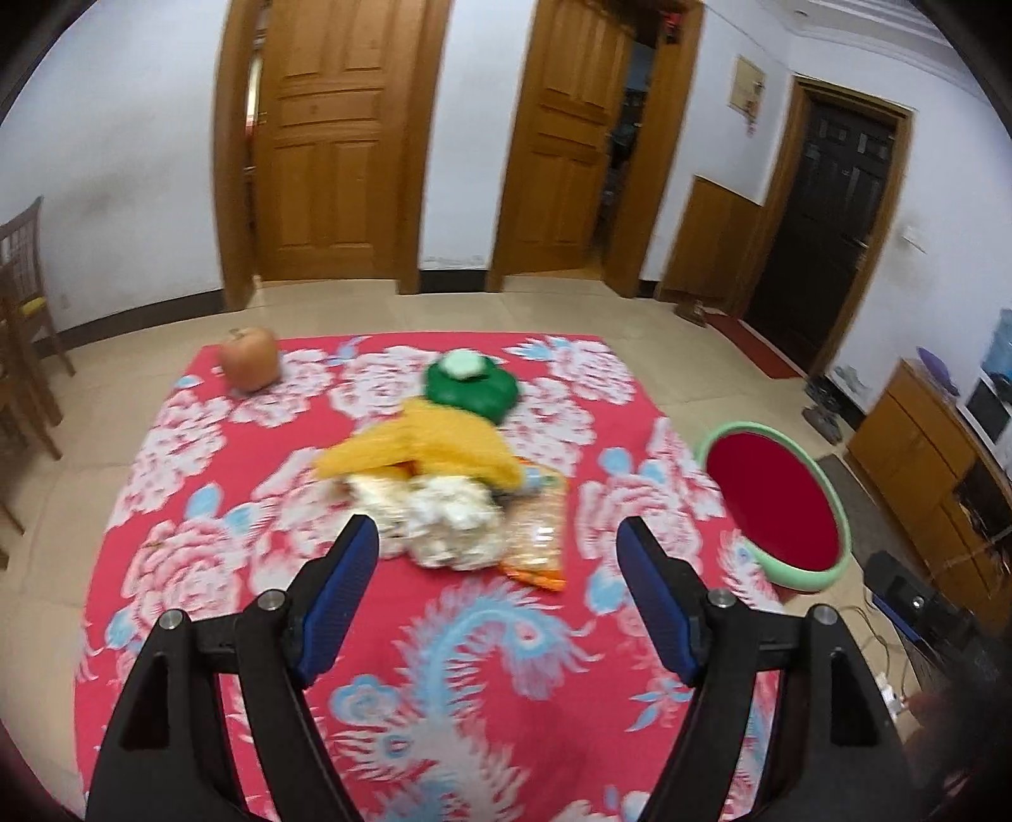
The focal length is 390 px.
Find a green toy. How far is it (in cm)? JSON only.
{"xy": [465, 380], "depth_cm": 35.7}
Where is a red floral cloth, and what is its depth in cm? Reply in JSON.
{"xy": [486, 697], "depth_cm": 18.0}
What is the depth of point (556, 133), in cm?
171.8
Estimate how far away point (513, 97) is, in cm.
129.6
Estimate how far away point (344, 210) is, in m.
1.643
